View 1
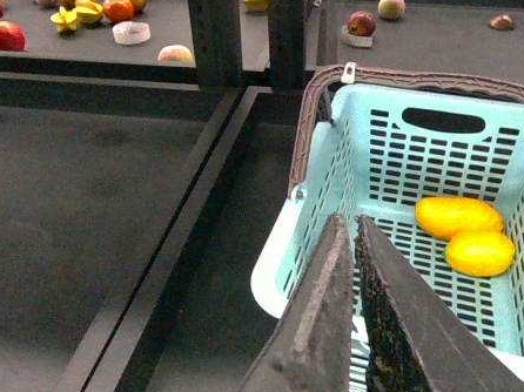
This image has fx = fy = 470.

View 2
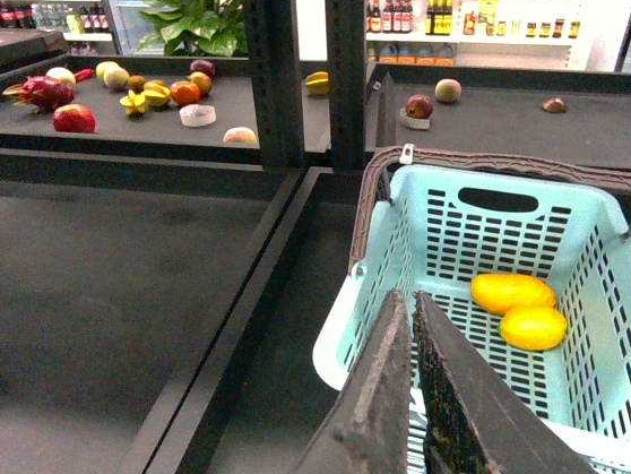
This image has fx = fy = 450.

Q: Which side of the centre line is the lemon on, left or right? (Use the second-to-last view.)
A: right
